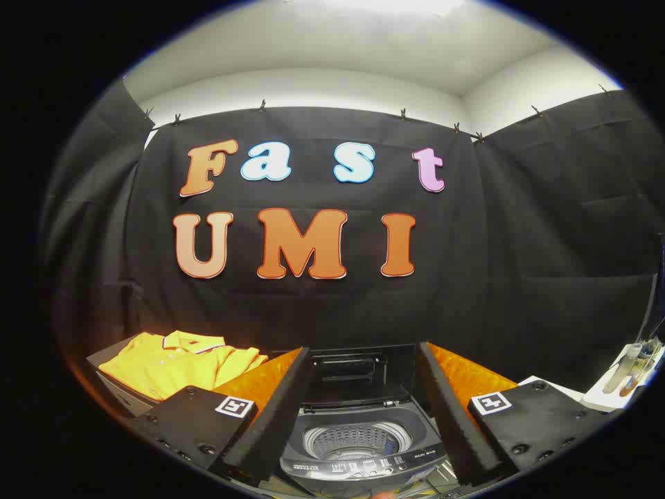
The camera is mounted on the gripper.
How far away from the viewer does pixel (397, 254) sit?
About 41.0 in

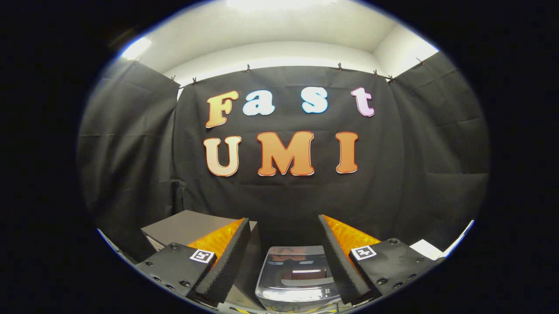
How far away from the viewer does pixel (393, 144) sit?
About 34.2 in

